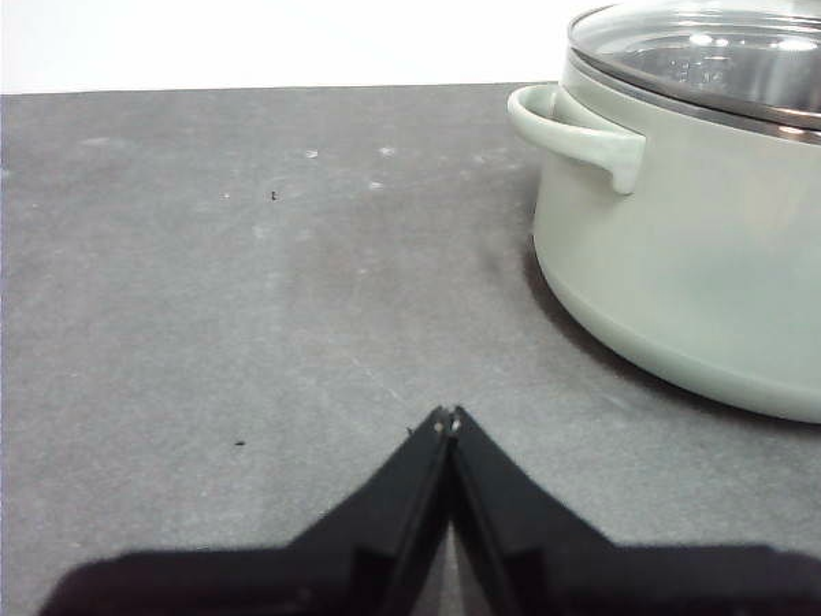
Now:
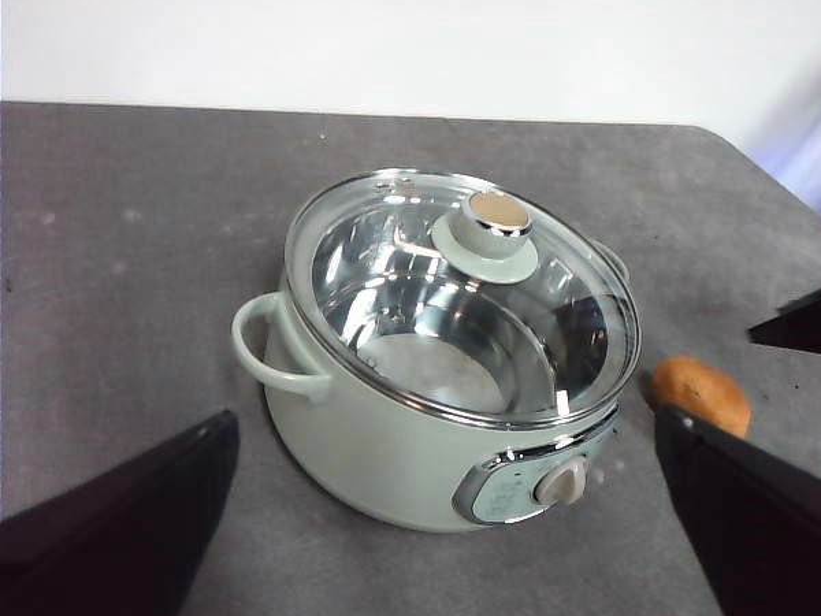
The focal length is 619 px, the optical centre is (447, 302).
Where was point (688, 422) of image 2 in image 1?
on the gripper
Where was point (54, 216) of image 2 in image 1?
[316, 153]
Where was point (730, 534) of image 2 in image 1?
on the gripper
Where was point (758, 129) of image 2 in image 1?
out of view
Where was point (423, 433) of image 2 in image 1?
[809, 184]
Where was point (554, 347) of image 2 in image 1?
out of view
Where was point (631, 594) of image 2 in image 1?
out of view
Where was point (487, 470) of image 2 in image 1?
out of view
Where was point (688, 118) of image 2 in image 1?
out of view
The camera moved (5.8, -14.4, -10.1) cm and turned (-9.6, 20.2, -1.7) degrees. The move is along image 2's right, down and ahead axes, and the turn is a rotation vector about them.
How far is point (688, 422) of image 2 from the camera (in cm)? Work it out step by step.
Match in image 1: it moves with the camera, so can't triangulate
Depth ≈ 11.8 cm
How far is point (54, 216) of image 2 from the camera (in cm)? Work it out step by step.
Match in image 1: (316, 153)
Lens distortion: small
Without the rotation = (316, 153) rotated by (9.6, -20.2, 1.7) degrees = (47, -7)
Disparity in y = -7 − 216 = -223 px
Pixels from centre = -7 − 302 = -309 px
Depth = (focal length × move down − pixels from centre × move ahead) / disparity = (619 × (-14.4) − (-309) × (-10.1)) / (-223) = (-8913.6 − 3120.9) / (-223) = -12034.5 / (-223) = 54.0 cm
